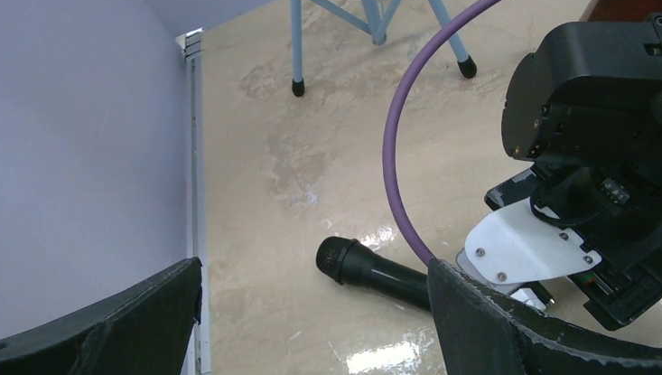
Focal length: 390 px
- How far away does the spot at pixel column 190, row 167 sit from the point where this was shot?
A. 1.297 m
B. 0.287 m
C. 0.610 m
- C. 0.610 m
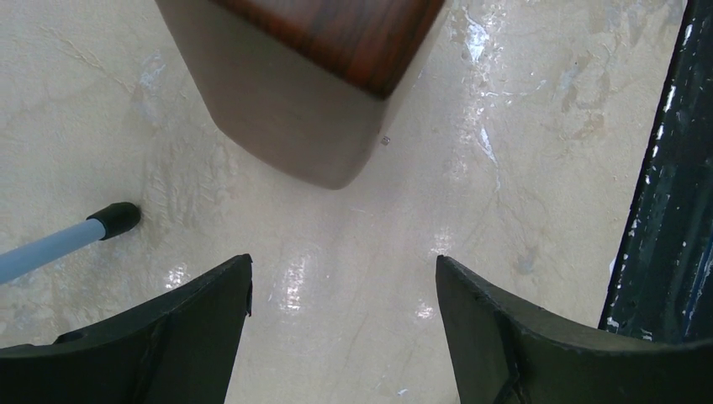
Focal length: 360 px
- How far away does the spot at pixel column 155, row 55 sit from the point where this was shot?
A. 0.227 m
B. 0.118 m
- A. 0.227 m
